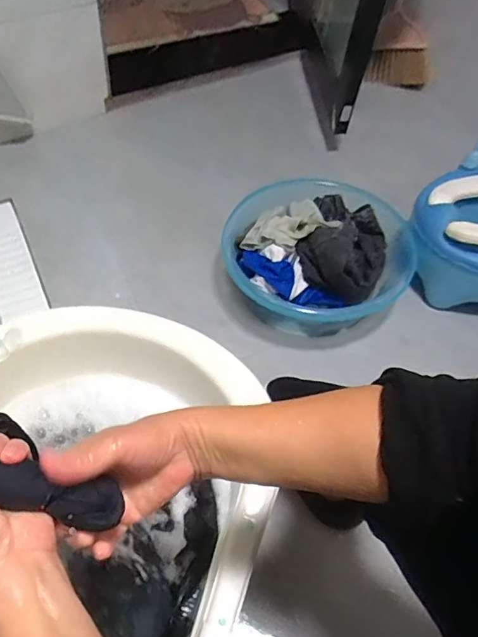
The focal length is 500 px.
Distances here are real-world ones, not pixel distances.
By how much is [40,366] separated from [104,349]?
0.107 meters

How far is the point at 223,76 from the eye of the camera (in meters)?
1.537

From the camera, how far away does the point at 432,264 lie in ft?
3.537

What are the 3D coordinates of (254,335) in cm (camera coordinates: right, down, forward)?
(2.6, 4.3, 104.5)

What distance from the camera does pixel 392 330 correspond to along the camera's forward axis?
3.555 ft

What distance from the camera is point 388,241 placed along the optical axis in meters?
1.091

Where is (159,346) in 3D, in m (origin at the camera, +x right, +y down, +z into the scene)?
(-0.127, 0.049, 0.779)

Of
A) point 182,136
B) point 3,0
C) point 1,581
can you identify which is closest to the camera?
point 1,581

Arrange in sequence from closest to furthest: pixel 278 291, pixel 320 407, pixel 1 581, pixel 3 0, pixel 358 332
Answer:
pixel 1 581 → pixel 320 407 → pixel 278 291 → pixel 358 332 → pixel 3 0

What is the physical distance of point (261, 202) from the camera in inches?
43.22

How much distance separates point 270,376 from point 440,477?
0.733 m

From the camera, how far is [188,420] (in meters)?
0.380

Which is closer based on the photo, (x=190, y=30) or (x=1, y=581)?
(x=1, y=581)

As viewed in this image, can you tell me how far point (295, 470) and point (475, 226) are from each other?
2.577 feet

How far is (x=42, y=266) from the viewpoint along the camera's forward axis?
116.3cm

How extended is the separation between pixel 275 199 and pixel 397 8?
2.318ft

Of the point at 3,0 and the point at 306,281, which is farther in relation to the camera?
the point at 3,0

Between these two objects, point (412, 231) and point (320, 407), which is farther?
point (412, 231)

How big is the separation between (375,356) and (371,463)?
2.374 ft

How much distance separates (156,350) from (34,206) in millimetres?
839

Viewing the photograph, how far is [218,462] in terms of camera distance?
0.382 metres

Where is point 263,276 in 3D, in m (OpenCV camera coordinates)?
(0.039, -0.068, 0.966)

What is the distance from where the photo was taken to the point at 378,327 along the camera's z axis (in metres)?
1.084
